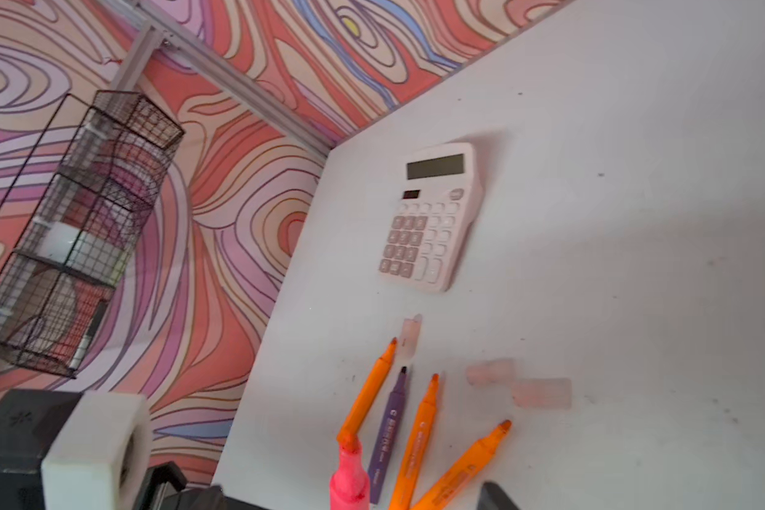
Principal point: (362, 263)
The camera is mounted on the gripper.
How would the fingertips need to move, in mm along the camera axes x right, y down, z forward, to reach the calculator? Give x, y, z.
(99, -106, 345)
